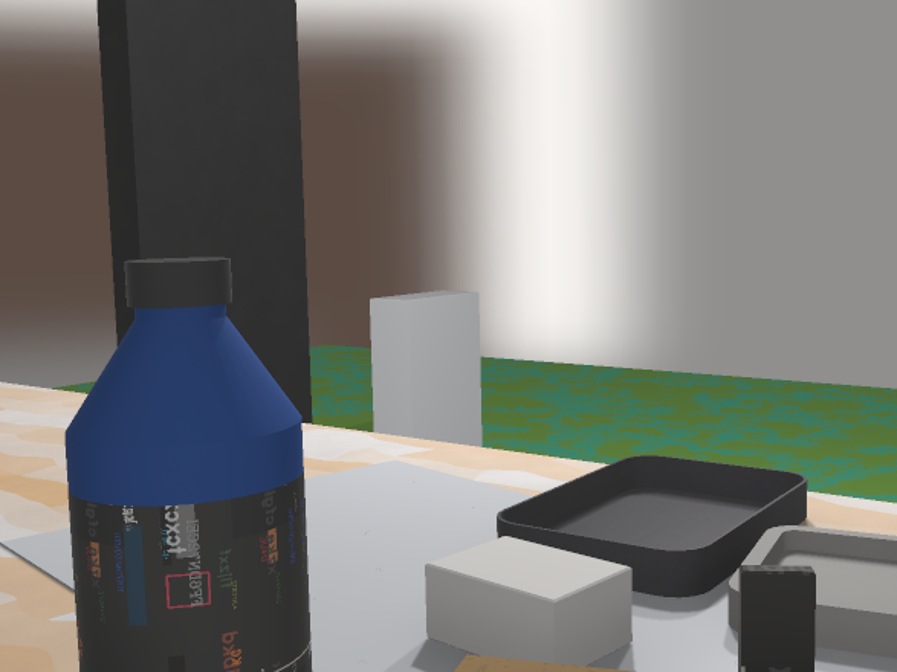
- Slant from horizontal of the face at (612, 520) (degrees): 0
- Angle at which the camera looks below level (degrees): 7
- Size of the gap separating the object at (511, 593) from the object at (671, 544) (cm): 4.4
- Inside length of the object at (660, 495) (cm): 16.4
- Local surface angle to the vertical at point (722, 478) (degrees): 0
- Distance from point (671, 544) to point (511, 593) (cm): 16.8
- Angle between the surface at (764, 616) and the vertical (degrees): 0
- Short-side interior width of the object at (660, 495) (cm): 10.9
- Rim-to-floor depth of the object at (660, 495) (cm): 2.0
